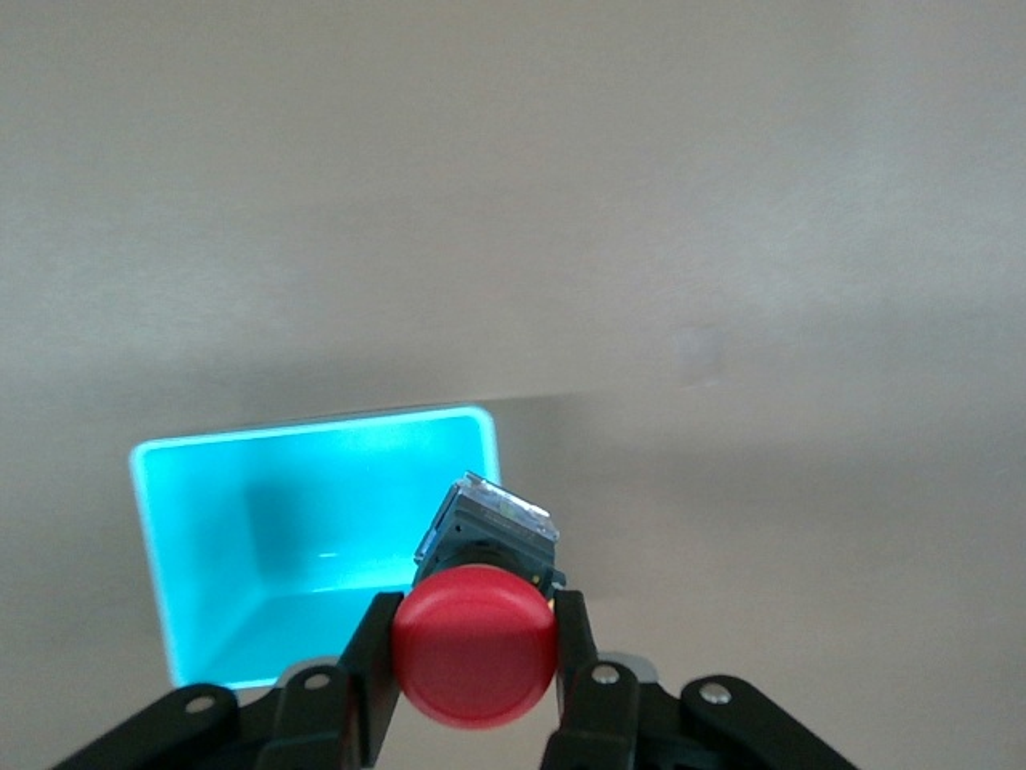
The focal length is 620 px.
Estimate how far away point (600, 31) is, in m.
0.291
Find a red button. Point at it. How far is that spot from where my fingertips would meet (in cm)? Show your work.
Where the fingertips would meet: pixel (479, 627), depth ~ 16.4 cm
Red button: pixel (475, 629), depth ~ 14.1 cm
Forward = object depth - fingertip depth = 14.1 - 16.4 = -2.3 cm
Right of the fingertips ~ 0.1 cm
Down from the fingertips ~ -0.8 cm
Distance = sqrt(forward**2 + right**2 + down**2) = sqrt((-2.3)**2 + 0.1**2 + (-0.8)**2) = 2.4 cm
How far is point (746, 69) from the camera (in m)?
0.294
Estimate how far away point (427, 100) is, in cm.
29.5
